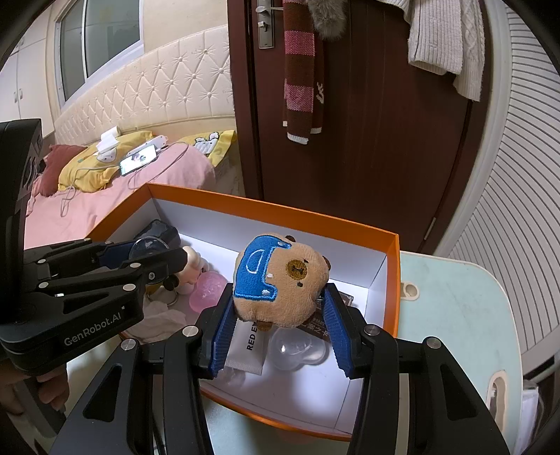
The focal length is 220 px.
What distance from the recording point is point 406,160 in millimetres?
567

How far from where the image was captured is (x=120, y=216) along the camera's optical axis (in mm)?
172

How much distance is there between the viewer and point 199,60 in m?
0.52

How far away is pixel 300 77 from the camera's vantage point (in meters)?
0.43

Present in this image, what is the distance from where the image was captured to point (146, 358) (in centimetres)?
5.8

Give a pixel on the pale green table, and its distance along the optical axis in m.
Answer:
(455,315), 0.139 m

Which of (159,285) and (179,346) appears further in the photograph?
(159,285)

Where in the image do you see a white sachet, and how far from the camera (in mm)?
(248,345), 135 mm

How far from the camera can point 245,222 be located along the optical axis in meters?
0.17

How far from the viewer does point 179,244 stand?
20.3 cm

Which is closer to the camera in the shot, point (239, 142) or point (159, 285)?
point (159, 285)

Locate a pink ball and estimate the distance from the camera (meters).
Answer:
[207,290], 0.161 meters

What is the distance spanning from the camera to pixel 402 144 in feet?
1.77

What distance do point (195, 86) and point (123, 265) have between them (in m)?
0.73

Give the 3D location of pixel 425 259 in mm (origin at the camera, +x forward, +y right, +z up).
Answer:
(189, 153, -33)

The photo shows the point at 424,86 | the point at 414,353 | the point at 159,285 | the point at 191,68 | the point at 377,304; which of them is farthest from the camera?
the point at 191,68

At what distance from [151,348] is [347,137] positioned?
66.4 centimetres

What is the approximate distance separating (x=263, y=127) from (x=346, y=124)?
0.862 feet

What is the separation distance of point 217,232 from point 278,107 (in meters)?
0.55

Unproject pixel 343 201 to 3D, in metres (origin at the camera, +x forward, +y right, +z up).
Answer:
(0.741, 0.224, 0.093)
